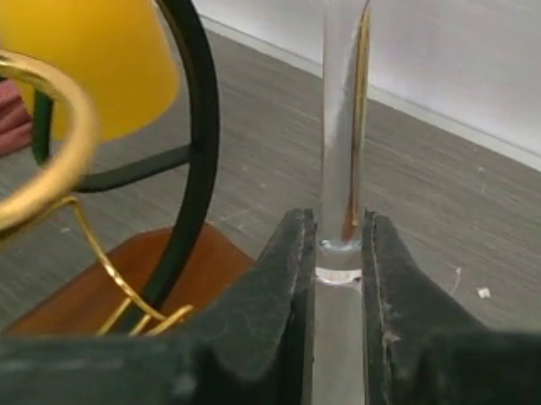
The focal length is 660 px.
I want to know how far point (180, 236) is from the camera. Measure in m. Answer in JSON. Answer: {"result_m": 0.328}
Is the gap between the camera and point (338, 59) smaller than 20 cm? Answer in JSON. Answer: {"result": true}
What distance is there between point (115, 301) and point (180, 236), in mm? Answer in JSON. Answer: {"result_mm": 85}
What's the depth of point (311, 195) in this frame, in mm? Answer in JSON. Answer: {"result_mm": 434}
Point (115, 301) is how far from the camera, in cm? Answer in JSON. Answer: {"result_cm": 38.9}
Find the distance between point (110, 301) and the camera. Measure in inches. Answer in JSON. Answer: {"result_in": 15.4}
